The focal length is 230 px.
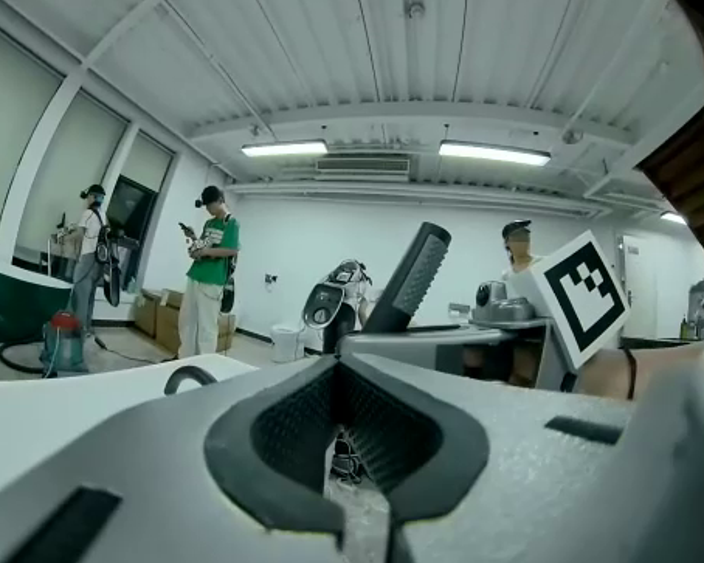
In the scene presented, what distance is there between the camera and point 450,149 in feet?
7.07

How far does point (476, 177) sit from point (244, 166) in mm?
4027

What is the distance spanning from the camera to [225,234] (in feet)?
6.24

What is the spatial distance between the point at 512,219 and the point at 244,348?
14.814ft

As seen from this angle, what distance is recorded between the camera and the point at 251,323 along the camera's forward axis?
3.88 meters

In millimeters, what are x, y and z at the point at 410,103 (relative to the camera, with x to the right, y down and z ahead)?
(632, -1780, 1938)

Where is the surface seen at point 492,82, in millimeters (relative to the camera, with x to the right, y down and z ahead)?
(1348, -1744, 1520)

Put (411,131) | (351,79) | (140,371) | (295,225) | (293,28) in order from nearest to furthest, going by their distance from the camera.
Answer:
(140,371) < (293,28) < (351,79) < (411,131) < (295,225)

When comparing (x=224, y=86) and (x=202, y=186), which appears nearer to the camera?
(x=224, y=86)

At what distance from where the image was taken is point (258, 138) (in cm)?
282.8

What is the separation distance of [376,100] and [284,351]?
3.19 metres

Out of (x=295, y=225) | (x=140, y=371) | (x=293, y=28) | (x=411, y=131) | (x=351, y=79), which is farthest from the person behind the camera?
(x=295, y=225)

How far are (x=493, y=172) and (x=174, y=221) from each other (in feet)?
16.11

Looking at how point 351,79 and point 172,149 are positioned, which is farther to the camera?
point 172,149

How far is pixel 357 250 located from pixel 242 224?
7.442 ft

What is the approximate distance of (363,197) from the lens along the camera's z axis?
12.035 ft

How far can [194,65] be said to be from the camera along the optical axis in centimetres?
146.6

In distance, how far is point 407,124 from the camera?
2.32 metres

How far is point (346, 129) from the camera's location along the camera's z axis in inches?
99.54

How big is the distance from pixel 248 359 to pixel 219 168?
3.34 m

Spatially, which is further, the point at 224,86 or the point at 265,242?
the point at 265,242

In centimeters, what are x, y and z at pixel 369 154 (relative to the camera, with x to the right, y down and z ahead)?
(26.4, -169.8, 285.2)

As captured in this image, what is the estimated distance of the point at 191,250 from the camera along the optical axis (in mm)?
1769
